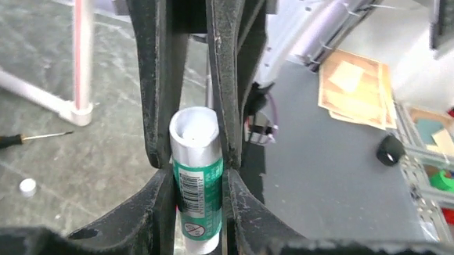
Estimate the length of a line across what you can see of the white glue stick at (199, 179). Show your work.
Actual size ≈ 1.7 cm
Opposite edges: (176, 183), (221, 177)
Size in the image = √((221 - 176)² + (183 - 177)²) = 45 px
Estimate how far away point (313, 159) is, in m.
0.741
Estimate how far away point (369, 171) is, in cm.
78.2
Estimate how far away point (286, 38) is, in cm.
52.3
